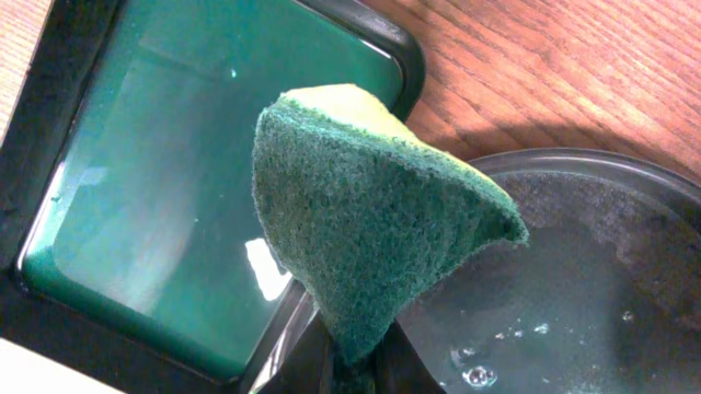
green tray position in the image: 187,197
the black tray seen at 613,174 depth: 23 centimeters.
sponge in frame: Yes.
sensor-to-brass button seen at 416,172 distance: No brass button in this image.
